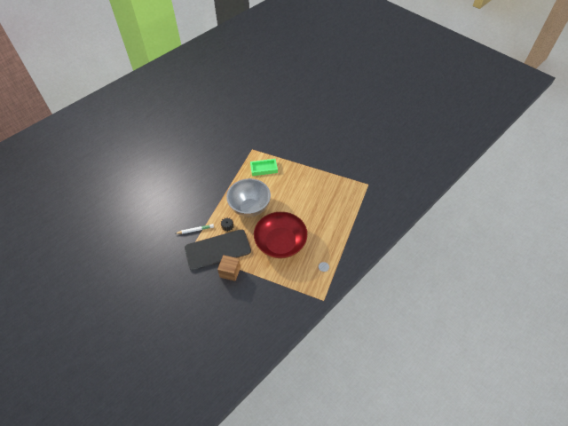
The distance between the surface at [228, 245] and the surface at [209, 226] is 7.6 cm.
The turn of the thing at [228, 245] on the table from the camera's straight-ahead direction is 72 deg.
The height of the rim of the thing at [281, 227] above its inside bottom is 3.2 cm.
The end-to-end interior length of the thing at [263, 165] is 6.2 cm.
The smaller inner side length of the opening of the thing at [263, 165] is 3.1 cm.
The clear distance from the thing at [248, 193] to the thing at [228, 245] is 3.2 cm.
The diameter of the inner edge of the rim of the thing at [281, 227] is 12.8 cm.
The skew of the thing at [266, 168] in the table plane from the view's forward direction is 82 deg.
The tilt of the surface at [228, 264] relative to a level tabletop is 0 deg.
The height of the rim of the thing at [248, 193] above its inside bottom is 4.7 cm.
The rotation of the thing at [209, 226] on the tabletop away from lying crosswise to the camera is 14 deg.
